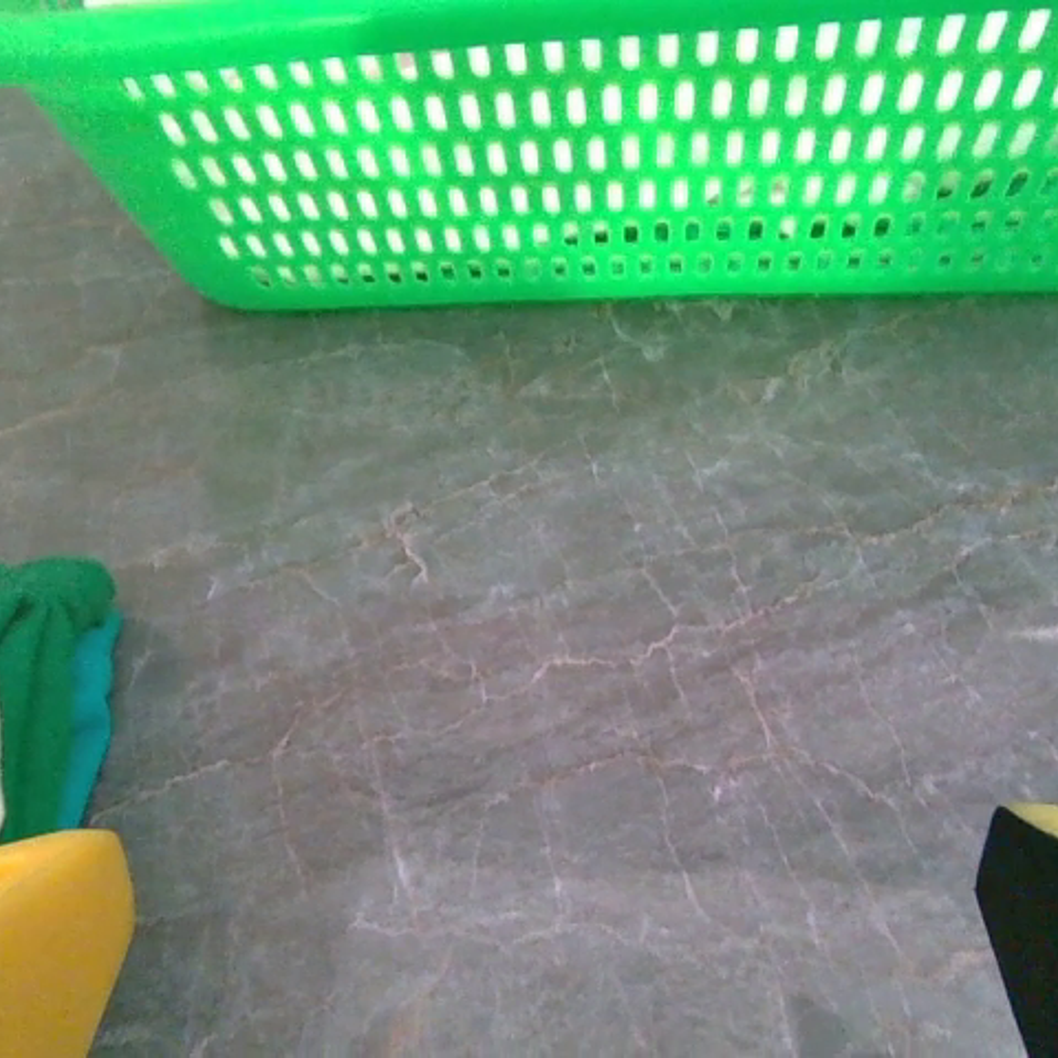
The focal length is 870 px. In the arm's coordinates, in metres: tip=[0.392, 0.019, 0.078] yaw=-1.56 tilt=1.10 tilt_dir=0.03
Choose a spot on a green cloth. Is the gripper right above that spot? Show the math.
Green cloth: at (34, 664)
Where the gripper would land: (573, 972)
Offset right in the image ≈ -0.098 m
Offset up in the image ≈ 0.048 m
Image right, in the arm's axes = (cos(yaw), sin(yaw)) = (cos(-1.56), sin(-1.56)) = (0.011, -1.000)
Image up, in the arm's axes = (-sin(yaw), cos(yaw)) = (1.000, 0.011)
Move = offset right · image right + offset up · image up = -0.098 · (0.011, -1.000) + 0.048 · (1.000, 0.011) = (0.047, 0.099) m
Target = tip + move = (0.392, 0.019) + (0.047, 0.099) = (0.439, 0.118) m
Distance to move = √(0.047² + 0.099²) = 0.110 m
Lined up (within 0.02 m)? 0.110 ≥ 0.02, so no
